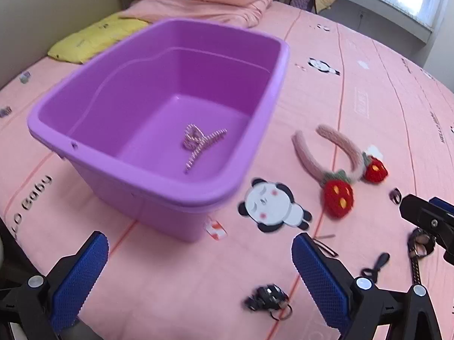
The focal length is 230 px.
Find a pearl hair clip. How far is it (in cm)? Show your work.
Position in the image: (200, 143)
Edges: (185, 130), (204, 149)
Apparent size = sqrt((204 - 185)**2 + (149 - 130)**2) = 27 px
True size ~ 4.9 cm
Depth = focal length * true size / apparent size = 230 * 4.9 / 27 = 41.7 cm
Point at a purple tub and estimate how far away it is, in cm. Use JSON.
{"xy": [260, 128], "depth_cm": 20.1}
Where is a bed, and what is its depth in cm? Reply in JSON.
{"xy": [163, 293], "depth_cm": 27.3}
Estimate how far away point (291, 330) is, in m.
0.238
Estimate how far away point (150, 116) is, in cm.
46.1
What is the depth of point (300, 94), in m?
0.548
